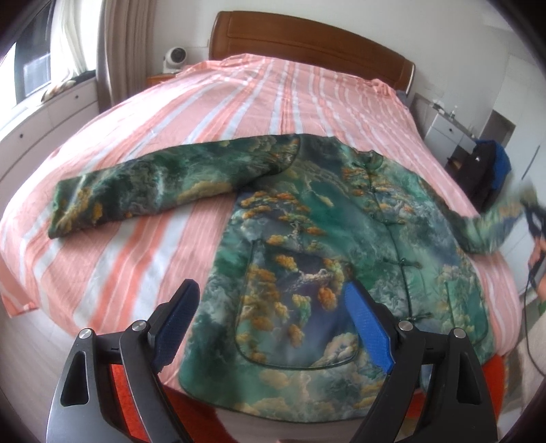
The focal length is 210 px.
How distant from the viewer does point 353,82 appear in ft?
4.55

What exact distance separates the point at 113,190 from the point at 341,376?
39.4 centimetres

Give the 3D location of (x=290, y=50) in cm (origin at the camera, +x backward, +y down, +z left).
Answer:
(-135.5, -157.1, -16.0)

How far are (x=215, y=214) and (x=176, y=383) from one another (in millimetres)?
245

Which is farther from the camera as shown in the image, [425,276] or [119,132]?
[119,132]

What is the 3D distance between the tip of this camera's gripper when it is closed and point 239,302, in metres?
0.10

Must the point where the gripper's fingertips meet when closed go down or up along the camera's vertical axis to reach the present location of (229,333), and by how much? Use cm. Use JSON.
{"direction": "down", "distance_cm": 7.2}

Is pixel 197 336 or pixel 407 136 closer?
pixel 197 336

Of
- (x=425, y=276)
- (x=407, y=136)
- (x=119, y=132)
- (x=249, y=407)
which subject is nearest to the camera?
(x=249, y=407)

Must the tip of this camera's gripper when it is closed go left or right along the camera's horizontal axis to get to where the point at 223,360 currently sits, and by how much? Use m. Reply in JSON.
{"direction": "left", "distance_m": 0.048}

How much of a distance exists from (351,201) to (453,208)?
59.3cm

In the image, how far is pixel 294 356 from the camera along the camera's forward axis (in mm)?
190

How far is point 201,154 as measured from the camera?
1.235 ft

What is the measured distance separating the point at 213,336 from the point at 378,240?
290 millimetres

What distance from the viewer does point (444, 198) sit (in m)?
0.63

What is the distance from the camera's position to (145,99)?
2.299ft

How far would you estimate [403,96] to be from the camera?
1465 millimetres

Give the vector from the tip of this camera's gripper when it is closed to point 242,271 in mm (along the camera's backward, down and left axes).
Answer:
(-107, 15, 35)

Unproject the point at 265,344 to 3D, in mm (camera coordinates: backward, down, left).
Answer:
(-193, 119, 7)

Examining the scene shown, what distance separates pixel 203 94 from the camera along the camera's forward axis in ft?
2.37

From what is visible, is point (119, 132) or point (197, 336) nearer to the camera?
point (197, 336)

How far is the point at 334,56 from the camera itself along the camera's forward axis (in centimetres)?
135.5

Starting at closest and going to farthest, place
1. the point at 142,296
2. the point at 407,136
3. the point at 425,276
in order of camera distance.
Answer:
1. the point at 142,296
2. the point at 425,276
3. the point at 407,136

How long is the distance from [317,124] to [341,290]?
706 mm

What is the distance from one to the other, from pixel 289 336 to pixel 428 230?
0.40 meters

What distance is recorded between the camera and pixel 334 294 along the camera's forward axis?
0.24 metres

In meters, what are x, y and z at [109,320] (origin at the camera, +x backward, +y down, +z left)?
(-0.178, 0.110, 0.196)
